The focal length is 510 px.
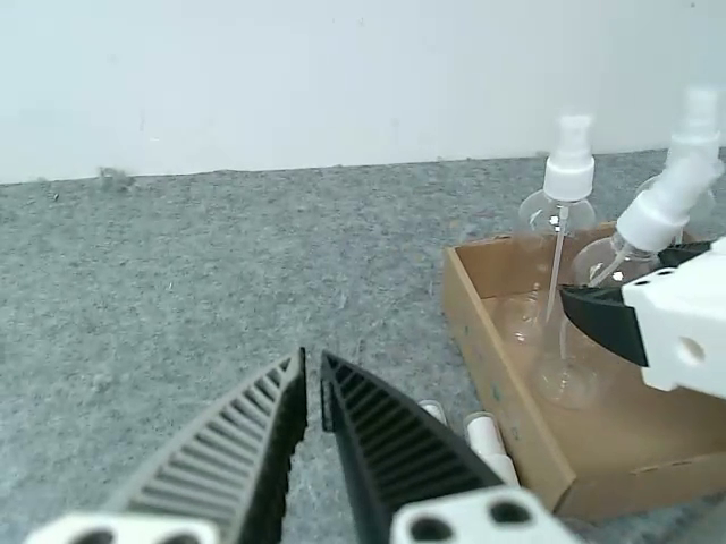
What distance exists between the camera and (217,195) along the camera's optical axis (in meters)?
0.466

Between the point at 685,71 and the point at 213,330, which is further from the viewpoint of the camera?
the point at 685,71

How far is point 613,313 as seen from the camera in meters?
0.195

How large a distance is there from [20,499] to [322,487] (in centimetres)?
15.5

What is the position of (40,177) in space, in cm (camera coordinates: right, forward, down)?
(-30.8, 49.2, -9.3)

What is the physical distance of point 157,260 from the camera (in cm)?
40.1

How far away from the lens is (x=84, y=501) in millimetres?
260

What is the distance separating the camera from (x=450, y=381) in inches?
12.14

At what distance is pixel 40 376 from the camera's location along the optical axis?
0.320 metres

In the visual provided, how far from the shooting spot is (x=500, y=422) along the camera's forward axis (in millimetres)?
268

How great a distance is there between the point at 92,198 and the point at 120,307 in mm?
159

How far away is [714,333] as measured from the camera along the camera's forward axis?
155 millimetres

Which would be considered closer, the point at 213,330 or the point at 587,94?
the point at 213,330

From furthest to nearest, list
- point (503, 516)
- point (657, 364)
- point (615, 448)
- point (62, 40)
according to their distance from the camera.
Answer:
point (62, 40), point (615, 448), point (657, 364), point (503, 516)

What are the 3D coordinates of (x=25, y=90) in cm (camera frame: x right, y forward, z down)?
(-28.9, 43.9, -15.8)

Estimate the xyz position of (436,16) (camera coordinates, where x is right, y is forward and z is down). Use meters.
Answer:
(0.062, 0.426, -0.214)

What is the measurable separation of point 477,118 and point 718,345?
1.221 feet

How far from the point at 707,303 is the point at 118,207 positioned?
1.463ft

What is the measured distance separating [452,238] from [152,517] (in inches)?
14.21

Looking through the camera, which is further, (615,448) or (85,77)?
(85,77)

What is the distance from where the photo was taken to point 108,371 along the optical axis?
12.66 inches

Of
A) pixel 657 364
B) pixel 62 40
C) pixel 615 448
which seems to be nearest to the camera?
pixel 657 364

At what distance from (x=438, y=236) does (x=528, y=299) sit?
0.099 meters
